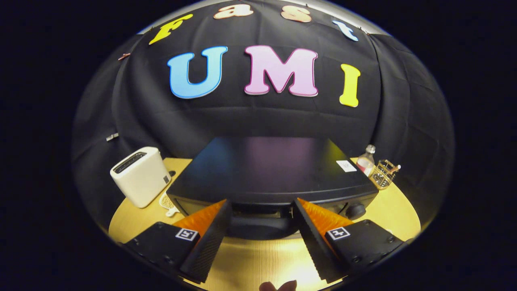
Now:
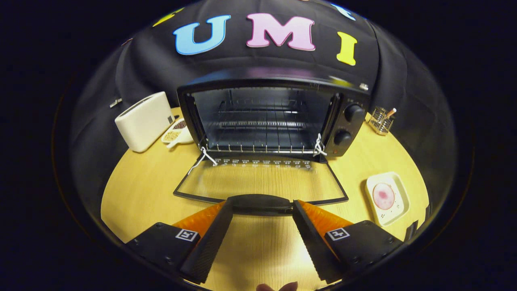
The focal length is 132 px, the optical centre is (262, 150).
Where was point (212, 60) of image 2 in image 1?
[208, 108]
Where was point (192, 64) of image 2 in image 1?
[187, 111]
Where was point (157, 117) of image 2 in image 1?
[151, 178]
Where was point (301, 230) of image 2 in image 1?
on the gripper
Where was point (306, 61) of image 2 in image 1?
[308, 110]
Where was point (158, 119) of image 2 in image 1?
[154, 178]
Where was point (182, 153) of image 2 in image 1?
hidden
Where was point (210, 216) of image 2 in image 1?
on the gripper
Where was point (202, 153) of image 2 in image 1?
hidden
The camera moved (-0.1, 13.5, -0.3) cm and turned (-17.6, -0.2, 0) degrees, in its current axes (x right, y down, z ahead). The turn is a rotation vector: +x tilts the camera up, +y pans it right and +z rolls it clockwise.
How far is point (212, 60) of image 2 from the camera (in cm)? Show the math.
Same point in image 1: (208, 108)
Lens distortion: too large to triangulate
Estimated depth ~ 48.9 cm
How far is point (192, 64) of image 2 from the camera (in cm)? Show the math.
Same point in image 1: (187, 111)
Lens distortion: too large to triangulate
Estimated depth ~ 48.3 cm
